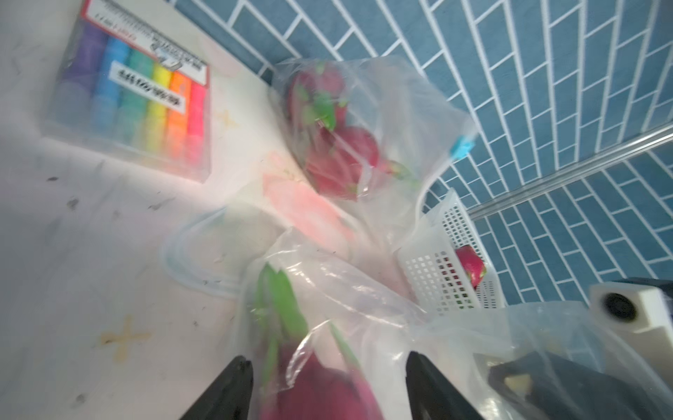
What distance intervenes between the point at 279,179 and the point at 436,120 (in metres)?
0.185

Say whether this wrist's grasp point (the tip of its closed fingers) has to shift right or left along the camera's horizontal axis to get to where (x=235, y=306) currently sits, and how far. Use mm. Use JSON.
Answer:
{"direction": "left", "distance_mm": 78}

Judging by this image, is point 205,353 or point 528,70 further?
point 528,70

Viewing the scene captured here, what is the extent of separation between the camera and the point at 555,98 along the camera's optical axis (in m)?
0.463

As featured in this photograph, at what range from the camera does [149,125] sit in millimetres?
187

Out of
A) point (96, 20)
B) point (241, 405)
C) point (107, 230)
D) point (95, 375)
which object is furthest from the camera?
point (96, 20)

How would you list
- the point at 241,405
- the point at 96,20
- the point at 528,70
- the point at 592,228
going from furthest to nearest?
the point at 592,228 → the point at 528,70 → the point at 96,20 → the point at 241,405

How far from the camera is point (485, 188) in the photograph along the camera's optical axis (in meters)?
0.707

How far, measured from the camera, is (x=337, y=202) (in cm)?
37.3

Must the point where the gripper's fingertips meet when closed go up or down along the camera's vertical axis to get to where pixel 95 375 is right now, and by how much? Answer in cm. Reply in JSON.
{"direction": "down", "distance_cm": 2.6}

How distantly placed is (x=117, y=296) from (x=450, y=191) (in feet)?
2.064

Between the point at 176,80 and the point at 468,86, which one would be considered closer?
the point at 176,80

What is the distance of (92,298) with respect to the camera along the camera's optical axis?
137mm

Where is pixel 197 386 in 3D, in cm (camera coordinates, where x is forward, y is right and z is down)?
(15.8, -8.8, 10.1)

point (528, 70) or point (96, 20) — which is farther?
point (528, 70)

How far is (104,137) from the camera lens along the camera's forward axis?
16.1 centimetres

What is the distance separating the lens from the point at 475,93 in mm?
438

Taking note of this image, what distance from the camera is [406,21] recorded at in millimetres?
331

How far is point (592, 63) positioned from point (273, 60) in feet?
1.798

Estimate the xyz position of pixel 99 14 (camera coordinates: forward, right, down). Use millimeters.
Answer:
(192, -186, -161)

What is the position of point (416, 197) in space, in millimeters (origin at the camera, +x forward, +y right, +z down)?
(234, 87, -25)

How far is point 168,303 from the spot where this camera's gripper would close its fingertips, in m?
0.130

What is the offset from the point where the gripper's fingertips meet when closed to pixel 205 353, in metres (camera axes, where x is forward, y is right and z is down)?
(0.073, -0.088, 0.035)

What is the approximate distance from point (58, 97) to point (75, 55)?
0.132ft

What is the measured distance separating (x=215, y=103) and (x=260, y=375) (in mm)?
259

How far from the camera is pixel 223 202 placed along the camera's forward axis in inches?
8.83

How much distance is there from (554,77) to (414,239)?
37.6 cm
